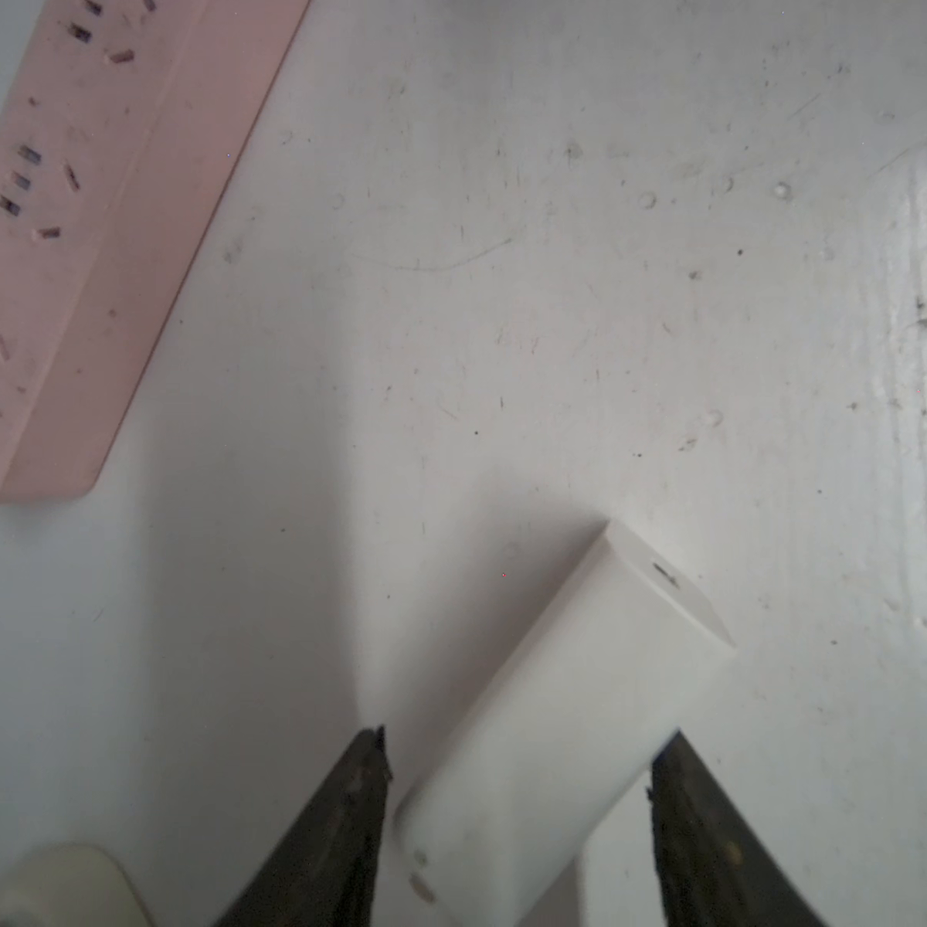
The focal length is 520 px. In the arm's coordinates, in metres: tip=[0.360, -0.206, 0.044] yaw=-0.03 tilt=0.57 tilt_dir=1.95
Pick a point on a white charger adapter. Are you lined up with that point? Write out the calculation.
White charger adapter: pixel (582, 691)
Where the gripper would land: (509, 747)
Gap right in the image ≈ 0.014 m
Gap up in the image ≈ 0.013 m
Image right, in the arm's axes = (cos(yaw), sin(yaw)) = (cos(-0.03), sin(-0.03)) = (1.000, -0.030)
Image up, in the arm's axes = (-sin(yaw), cos(yaw)) = (0.030, 1.000)
Move = gap right * image right + gap up * image up = 0.014 * (1.000, -0.030) + 0.013 * (0.030, 1.000) = (0.014, 0.013) m
Goal = tip + move = (0.360, -0.206) + (0.014, 0.013) = (0.374, -0.193) m
Distance to move = sqrt(0.014^2 + 0.013^2) = 0.019 m
Lined up (within 0.02 m)? 0.019 < 0.02, so yes
